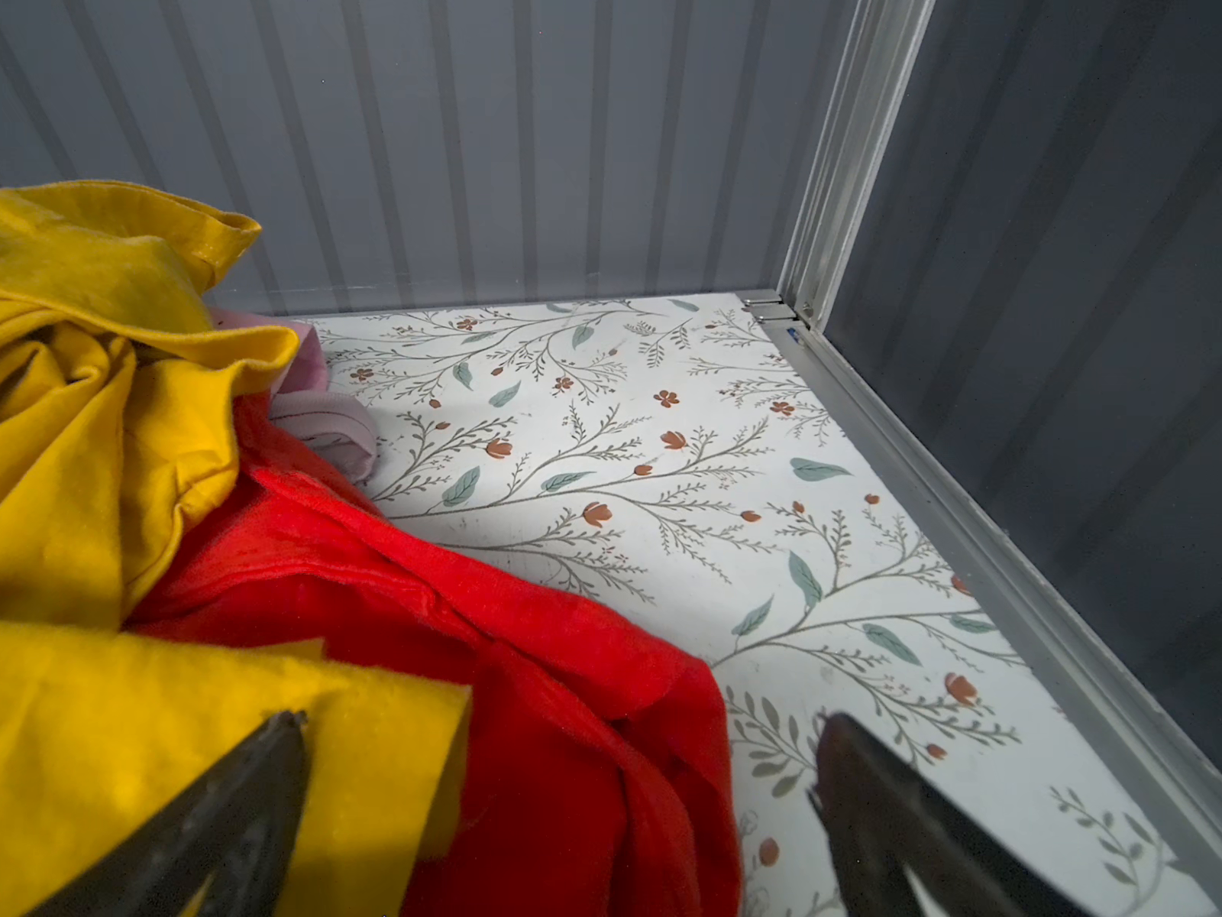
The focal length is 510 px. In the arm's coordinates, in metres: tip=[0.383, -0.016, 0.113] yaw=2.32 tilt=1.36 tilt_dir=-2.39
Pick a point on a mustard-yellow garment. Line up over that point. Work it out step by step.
Mustard-yellow garment: at (55, 444)
Where the gripper would land: (557, 829)
Offset right in the image ≈ -0.136 m
Offset up in the image ≈ 0.068 m
Image right, in the arm's axes = (cos(yaw), sin(yaw)) = (cos(2.32), sin(2.32)) = (-0.681, 0.732)
Image up, in the arm's axes = (-sin(yaw), cos(yaw)) = (-0.732, -0.681)
Move = offset right · image right + offset up · image up = -0.136 · (-0.681, 0.732) + 0.068 · (-0.732, -0.681) = (0.043, -0.146) m
Target = tip + move = (0.383, -0.016) + (0.043, -0.146) = (0.426, -0.162) m
Length of the move = √(0.043² + (-0.146)²) = 0.152 m
Lined up before the move (within 0.02 m)? 0.152 ≥ 0.02, so no
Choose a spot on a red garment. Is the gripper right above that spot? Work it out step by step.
Red garment: at (490, 635)
Where the gripper would land: (557, 829)
Offset right in the image ≈ -0.020 m
Offset up in the image ≈ 0.046 m
Image right, in the arm's axes = (cos(yaw), sin(yaw)) = (cos(2.32), sin(2.32)) = (-0.681, 0.732)
Image up, in the arm's axes = (-sin(yaw), cos(yaw)) = (-0.732, -0.681)
Move = offset right · image right + offset up · image up = -0.020 · (-0.681, 0.732) + 0.046 · (-0.732, -0.681) = (-0.020, -0.046) m
Target = tip + move = (0.383, -0.016) + (-0.020, -0.046) = (0.363, -0.062) m
Length of the move = √((-0.020)² + (-0.046)²) = 0.050 m
Lined up (within 0.02 m)? 0.050 ≥ 0.02, so no
